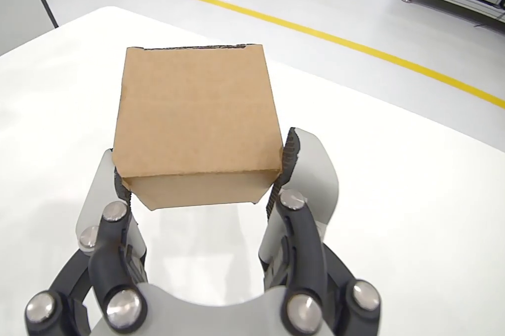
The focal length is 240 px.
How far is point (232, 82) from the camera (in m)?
0.13
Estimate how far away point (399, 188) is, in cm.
28.8
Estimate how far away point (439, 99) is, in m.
1.34
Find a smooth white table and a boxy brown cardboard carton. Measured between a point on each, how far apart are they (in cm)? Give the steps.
Smooth white table: pixel (11, 134), depth ≈ 35.3 cm
Boxy brown cardboard carton: pixel (197, 113), depth ≈ 12.5 cm
Offset in the image plane ≈ 30.3 cm
Depth offset = 35.3 − 12.5 = 22.8 cm
Total distance = √(offset in the image plane² + depth offset²) = √(30.3² + 22.8²) = 37.9 cm
